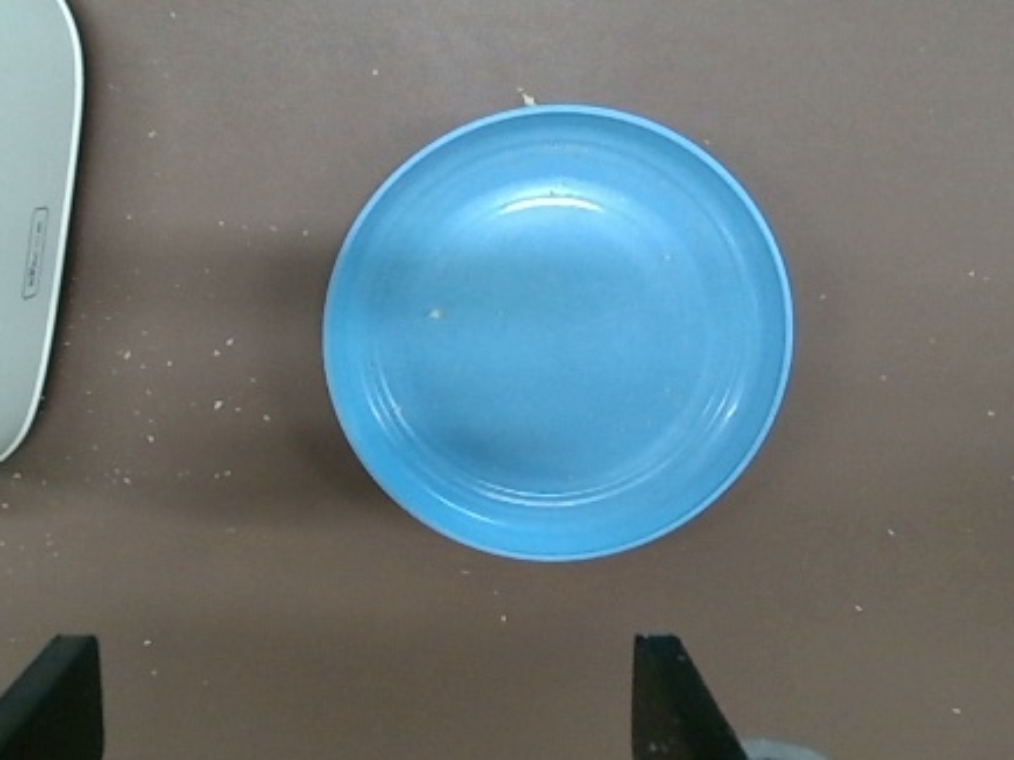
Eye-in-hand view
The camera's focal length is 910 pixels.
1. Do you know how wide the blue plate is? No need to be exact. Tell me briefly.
20 centimetres or so.
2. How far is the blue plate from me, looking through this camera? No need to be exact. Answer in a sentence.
The blue plate sits about 40 centimetres away.
